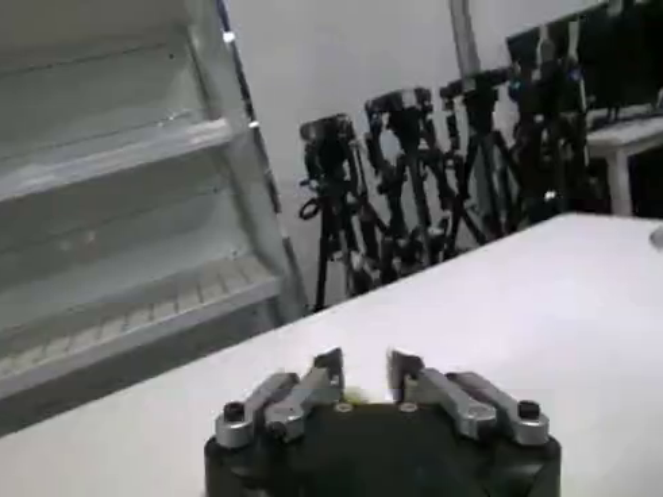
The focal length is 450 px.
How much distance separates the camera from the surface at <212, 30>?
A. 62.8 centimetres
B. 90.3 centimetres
B
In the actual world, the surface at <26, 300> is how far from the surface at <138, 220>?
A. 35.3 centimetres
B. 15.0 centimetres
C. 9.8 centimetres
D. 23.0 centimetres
A
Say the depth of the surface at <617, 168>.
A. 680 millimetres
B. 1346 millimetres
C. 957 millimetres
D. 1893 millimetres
B
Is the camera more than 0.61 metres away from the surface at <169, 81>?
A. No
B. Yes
B
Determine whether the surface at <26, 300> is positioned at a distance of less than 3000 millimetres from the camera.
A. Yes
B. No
A
